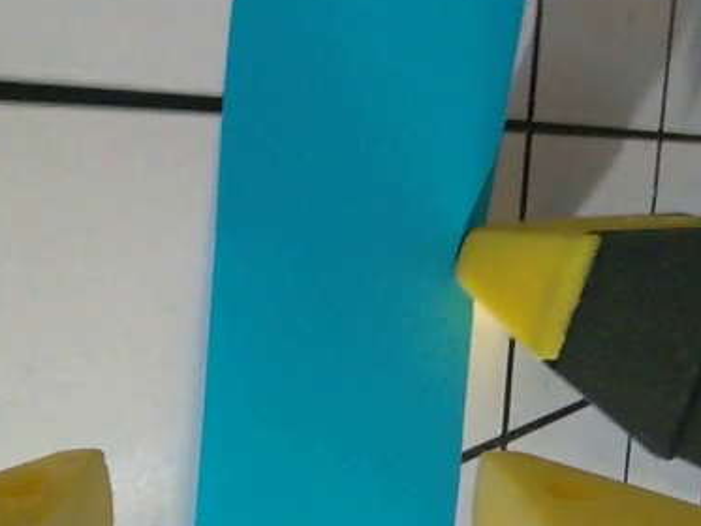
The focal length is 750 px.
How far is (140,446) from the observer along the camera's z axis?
0.145 m

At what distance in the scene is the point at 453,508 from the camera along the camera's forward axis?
0.233 m

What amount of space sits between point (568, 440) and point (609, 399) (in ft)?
0.342

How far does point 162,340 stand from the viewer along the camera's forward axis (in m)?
0.145

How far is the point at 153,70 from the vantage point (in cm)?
13.3

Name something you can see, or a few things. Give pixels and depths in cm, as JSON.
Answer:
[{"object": "paper", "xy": [367, 232], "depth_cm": 18.3}]

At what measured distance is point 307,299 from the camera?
0.172 meters

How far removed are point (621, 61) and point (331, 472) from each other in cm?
18.0

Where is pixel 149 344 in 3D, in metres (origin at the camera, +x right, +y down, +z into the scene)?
(-0.039, 0.016, 0.143)

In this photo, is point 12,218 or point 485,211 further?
point 485,211

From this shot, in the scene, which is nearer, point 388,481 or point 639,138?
point 388,481

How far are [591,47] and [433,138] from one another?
0.091 m

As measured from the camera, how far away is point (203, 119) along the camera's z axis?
143 mm

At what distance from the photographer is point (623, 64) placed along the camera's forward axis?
0.271m

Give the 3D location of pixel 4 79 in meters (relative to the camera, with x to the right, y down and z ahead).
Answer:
(-0.056, -0.029, 0.113)

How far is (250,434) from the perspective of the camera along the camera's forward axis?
166mm

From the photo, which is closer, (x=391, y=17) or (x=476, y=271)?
(x=391, y=17)
